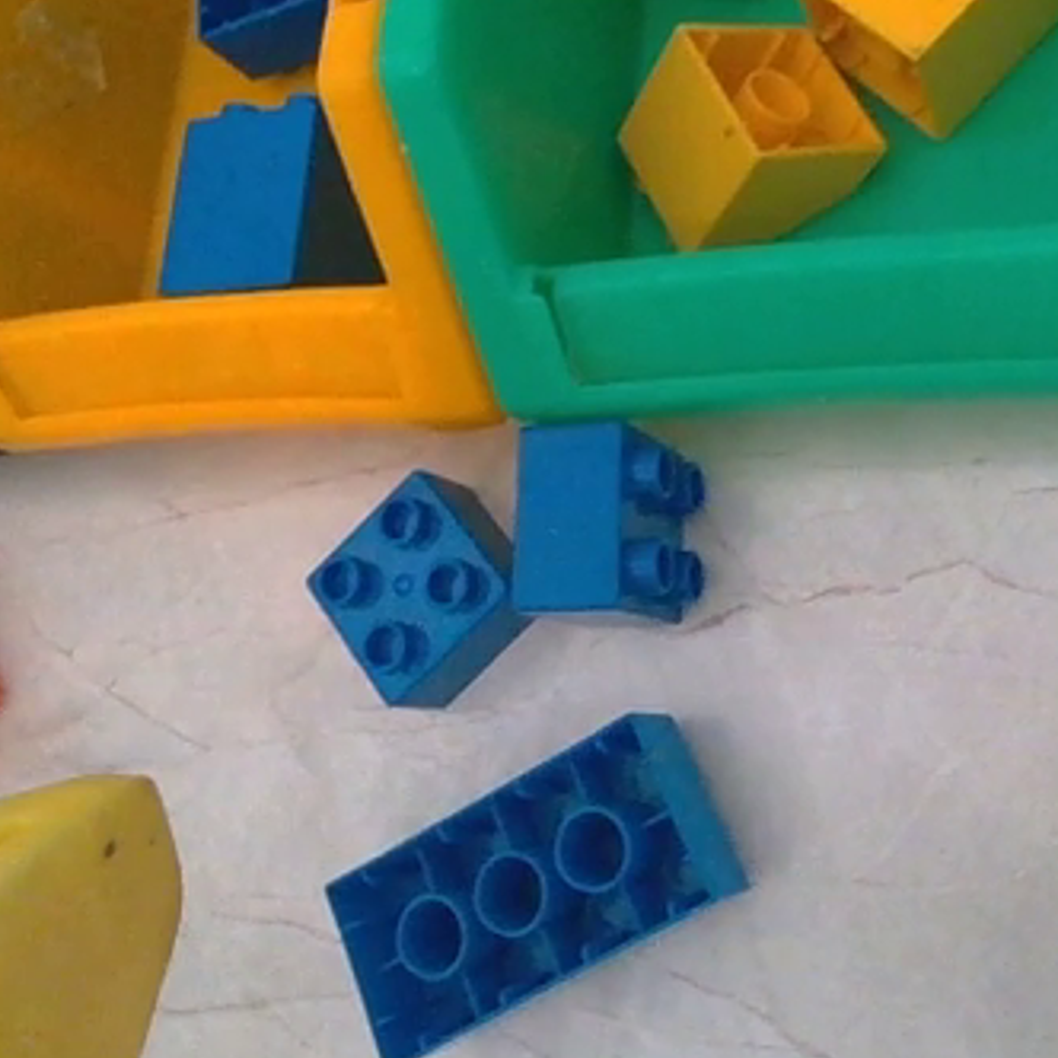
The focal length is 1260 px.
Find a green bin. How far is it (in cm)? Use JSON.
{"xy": [858, 313], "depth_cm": 19.1}
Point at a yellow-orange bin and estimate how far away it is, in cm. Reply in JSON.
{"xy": [33, 11], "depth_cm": 26.2}
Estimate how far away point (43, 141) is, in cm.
26.3
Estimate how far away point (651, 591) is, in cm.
20.6
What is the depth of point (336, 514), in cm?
26.0
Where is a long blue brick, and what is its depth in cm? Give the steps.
Pixel: (533, 887)
Edge pixels: (356, 975), (708, 789)
Apparent span = sqrt((708 - 356)^2 + (975 - 789)^2) = 398 px
Real span: about 6.7 cm
Distance from the camera = focal length * real span / apparent span = 1260 * 6.7 / 398 = 21.2 cm
